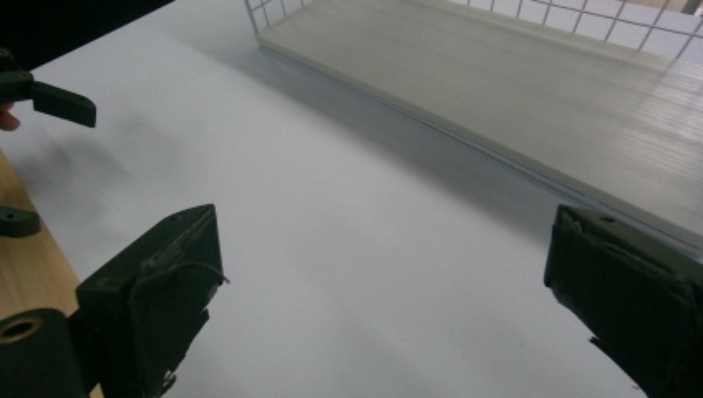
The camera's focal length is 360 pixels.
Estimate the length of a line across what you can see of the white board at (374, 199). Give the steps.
Real span ≈ 39.7 cm
Endpoints: (33, 199), (577, 199)
Span in pixels = 577 − 33 = 544 px
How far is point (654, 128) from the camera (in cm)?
23.3
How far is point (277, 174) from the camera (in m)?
0.270
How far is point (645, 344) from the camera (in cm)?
6.5
